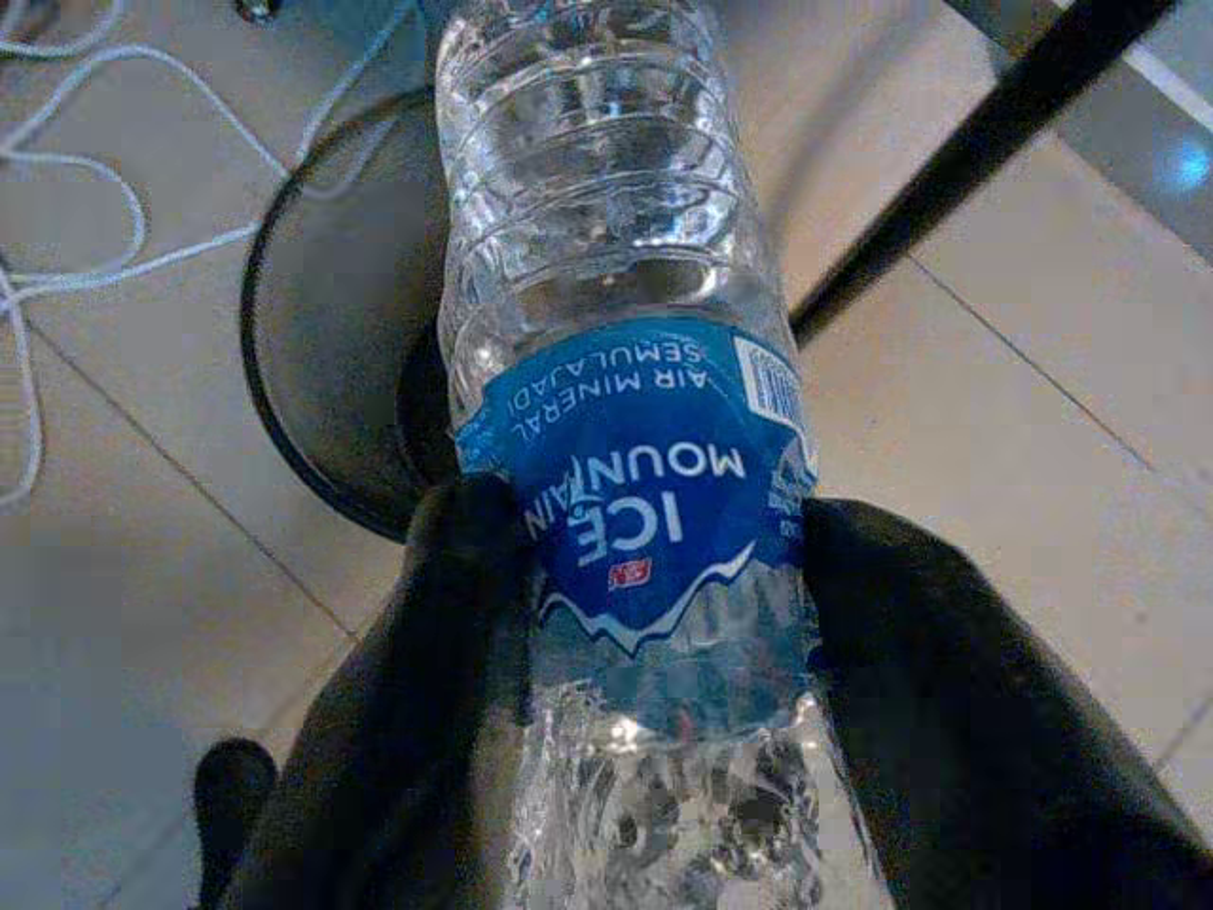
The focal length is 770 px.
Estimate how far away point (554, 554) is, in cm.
8.8
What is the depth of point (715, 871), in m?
0.084
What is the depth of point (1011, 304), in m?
0.703
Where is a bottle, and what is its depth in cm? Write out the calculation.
Pixel: (616, 340)
Endpoints: (503, 473), (810, 437)
Size in pixels = sqrt((810 - 503)^2 + (473 - 437)^2) = 309 px
Real size ≈ 4.0 cm
Depth = focal length * real size / size in pixels = 770 * 4.0 / 309 = 10.0 cm
